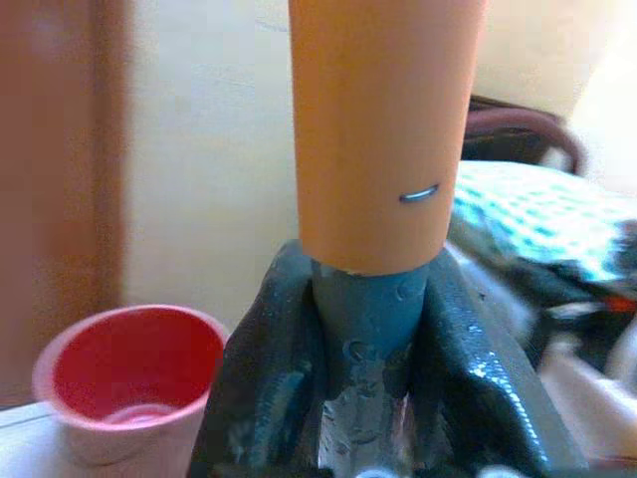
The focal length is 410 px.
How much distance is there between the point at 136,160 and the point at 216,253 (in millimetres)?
263

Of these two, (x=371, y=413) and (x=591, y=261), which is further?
(x=591, y=261)

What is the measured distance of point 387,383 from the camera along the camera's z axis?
0.073m

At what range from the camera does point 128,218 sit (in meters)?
0.724

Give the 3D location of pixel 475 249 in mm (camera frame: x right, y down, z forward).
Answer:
(273, 14, 735)

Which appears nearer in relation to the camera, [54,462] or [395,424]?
[395,424]

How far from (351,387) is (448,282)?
26 millimetres

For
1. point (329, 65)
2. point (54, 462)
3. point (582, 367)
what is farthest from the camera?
point (54, 462)

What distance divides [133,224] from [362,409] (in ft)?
2.464

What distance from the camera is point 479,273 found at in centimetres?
72.1

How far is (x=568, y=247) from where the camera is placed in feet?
2.094

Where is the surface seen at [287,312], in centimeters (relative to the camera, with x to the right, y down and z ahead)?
(-0.6, 1.1, 6.6)

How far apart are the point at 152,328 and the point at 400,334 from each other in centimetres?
82.5

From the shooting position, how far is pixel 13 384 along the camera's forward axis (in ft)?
2.564

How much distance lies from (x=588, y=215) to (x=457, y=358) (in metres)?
0.761

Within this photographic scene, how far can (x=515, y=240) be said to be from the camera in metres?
0.671

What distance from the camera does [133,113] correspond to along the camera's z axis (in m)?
0.633

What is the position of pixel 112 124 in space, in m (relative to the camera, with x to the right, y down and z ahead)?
(-0.329, -0.182, 0.627)

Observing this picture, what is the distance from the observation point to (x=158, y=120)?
660 millimetres

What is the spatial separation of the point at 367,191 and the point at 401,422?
0.050m

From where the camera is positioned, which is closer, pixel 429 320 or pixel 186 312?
pixel 429 320

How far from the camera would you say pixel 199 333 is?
810 mm

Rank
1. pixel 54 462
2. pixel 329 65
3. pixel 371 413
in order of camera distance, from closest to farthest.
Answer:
pixel 329 65 → pixel 371 413 → pixel 54 462
